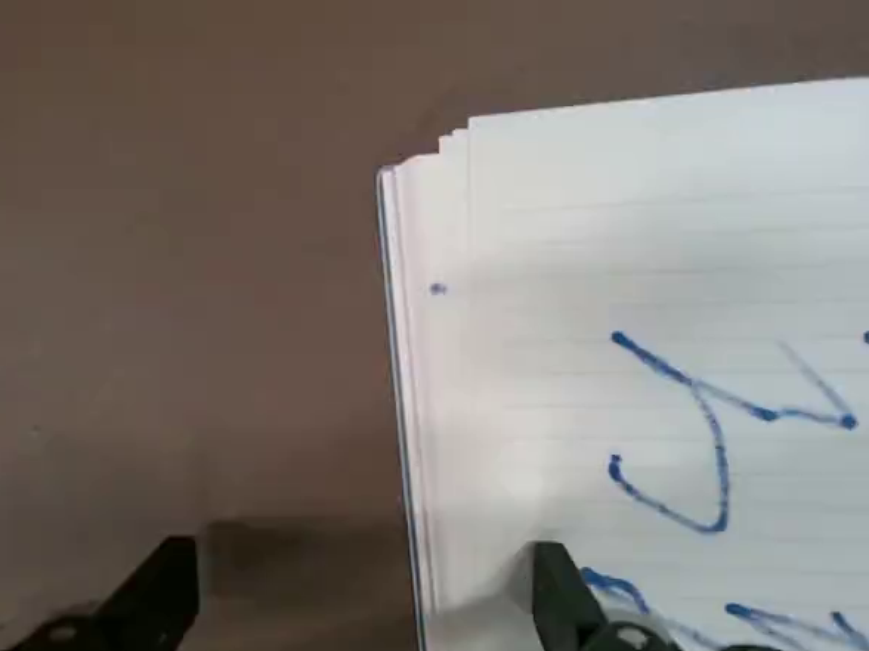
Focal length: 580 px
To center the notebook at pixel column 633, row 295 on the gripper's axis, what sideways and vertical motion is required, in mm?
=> 65 mm right / 68 mm up
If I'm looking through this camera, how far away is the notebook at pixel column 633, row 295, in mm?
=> 137 mm
